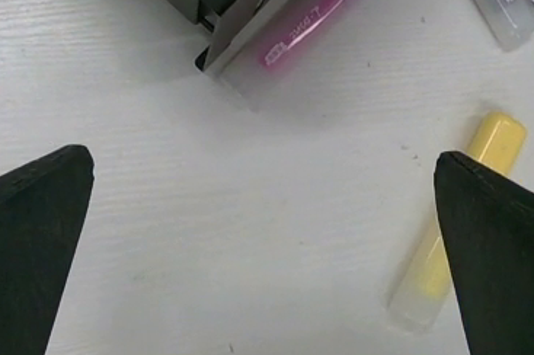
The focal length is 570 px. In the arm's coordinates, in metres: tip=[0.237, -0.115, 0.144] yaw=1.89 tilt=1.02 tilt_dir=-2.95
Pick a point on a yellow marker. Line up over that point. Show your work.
Yellow marker: pixel (498, 143)
Where the gripper would land: (215, 161)
Offset right in the image ≈ 0.143 m
Offset up in the image ≈ 0.010 m
Image right, in the arm's axes = (cos(yaw), sin(yaw)) = (cos(1.89), sin(1.89)) = (-0.314, 0.949)
Image up, in the arm's axes = (-sin(yaw), cos(yaw)) = (-0.949, -0.314)
Move = offset right · image right + offset up · image up = 0.143 · (-0.314, 0.949) + 0.010 · (-0.949, -0.314) = (-0.054, 0.133) m
New position = tip + move = (0.237, -0.115) + (-0.054, 0.133) = (0.183, 0.018) m
Distance to move = √((-0.054)² + 0.133²) = 0.144 m
Lined up already (within 0.02 m)? 0.144 ≥ 0.02, so no
